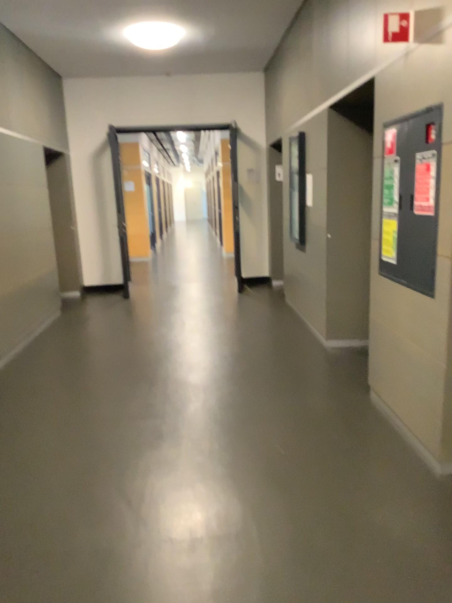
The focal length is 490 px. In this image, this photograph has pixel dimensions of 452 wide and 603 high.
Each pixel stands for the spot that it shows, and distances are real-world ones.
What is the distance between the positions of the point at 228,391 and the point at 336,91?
2.34 m

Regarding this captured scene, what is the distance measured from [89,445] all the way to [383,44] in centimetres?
285

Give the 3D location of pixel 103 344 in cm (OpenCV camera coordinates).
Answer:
(-124, 44, 495)

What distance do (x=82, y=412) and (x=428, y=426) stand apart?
2204 mm

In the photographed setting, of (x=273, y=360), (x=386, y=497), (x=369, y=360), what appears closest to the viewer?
(x=386, y=497)

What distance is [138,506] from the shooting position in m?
2.34

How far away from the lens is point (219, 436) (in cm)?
298

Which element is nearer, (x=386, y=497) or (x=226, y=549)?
(x=226, y=549)

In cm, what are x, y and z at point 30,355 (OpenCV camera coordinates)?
(-187, 53, 471)

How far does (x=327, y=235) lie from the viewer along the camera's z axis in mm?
4348

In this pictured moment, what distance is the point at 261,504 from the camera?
2.31 meters

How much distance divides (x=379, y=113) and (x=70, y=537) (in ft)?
9.25

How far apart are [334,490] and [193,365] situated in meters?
2.07

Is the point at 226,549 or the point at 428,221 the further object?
the point at 428,221

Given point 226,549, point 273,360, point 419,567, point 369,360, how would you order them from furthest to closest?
point 273,360
point 369,360
point 226,549
point 419,567

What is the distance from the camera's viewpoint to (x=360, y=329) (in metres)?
4.45

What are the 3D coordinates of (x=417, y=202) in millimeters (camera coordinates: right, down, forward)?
(966, -494, 2516)

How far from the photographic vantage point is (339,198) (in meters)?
4.26

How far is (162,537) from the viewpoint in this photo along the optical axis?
6.98 ft

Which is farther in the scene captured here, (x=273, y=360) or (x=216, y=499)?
(x=273, y=360)

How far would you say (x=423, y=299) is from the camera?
249 cm

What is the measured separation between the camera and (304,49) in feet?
15.6

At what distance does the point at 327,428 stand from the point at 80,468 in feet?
4.77
